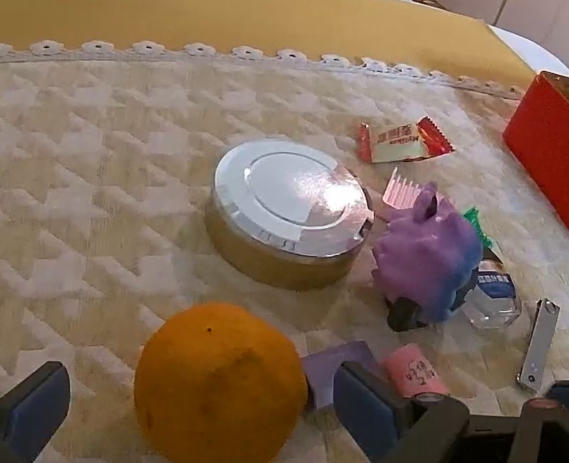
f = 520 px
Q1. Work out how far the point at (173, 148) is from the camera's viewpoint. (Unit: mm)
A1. approximately 265 mm

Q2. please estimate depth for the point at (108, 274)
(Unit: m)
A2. approximately 0.203 m

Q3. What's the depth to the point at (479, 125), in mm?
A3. approximately 384 mm

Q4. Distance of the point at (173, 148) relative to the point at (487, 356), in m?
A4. approximately 0.190 m

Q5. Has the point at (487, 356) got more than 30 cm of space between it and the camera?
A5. nope

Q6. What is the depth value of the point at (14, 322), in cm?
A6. approximately 17.5 cm

